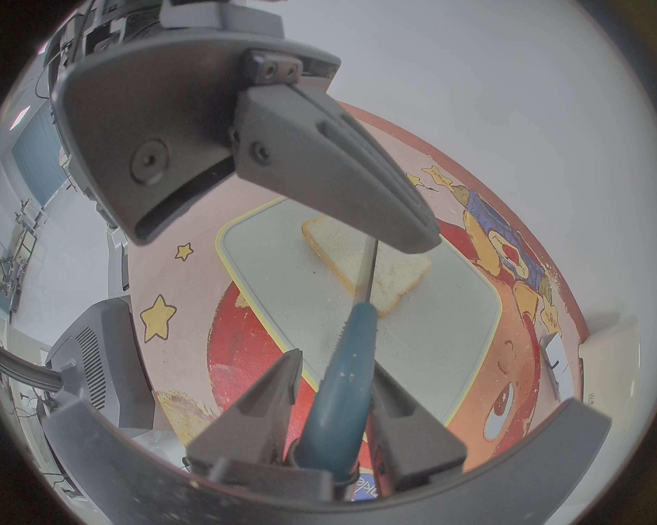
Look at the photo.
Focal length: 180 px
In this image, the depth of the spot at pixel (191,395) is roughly 90 mm.
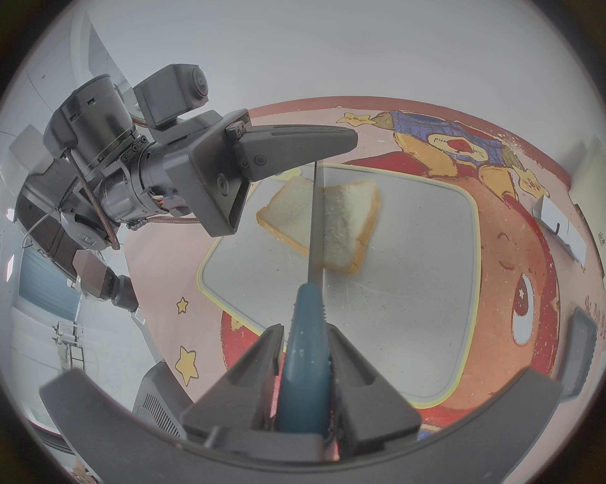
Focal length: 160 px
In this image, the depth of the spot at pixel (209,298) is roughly 154 mm.
